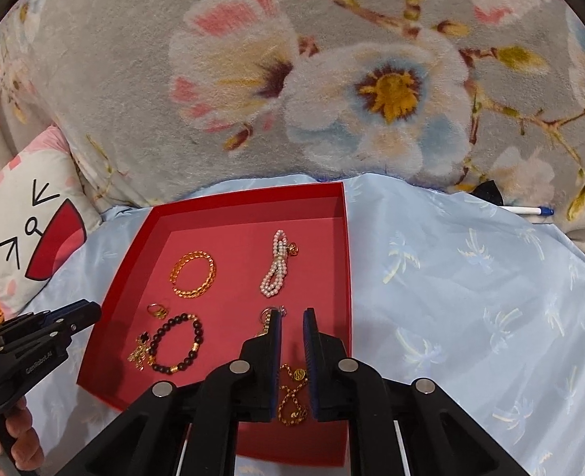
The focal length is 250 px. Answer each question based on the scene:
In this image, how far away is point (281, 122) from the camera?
11.06 inches

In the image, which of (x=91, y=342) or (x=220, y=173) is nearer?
(x=91, y=342)

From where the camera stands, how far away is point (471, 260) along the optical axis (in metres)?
0.200

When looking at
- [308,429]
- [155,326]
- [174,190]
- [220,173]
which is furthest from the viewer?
[174,190]

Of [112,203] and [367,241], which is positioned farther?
[112,203]

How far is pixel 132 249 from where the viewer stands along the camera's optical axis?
0.253 meters

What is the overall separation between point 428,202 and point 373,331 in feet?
0.564

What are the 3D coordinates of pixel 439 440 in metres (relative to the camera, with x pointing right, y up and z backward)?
(0.039, -0.052, -0.040)

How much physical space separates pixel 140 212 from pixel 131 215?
0.078 ft

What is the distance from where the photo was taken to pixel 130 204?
0.458 m

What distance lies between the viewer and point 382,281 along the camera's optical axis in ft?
0.709

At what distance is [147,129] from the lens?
30.8cm

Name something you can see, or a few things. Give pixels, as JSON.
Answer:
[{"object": "pen", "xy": [526, 209]}]

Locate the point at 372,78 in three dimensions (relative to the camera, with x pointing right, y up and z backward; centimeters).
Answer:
(8.0, 16.3, -20.8)

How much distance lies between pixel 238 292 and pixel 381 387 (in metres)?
0.194

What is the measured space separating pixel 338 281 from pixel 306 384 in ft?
0.320

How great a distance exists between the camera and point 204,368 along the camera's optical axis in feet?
0.626

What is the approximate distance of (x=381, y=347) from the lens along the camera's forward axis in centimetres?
18.2
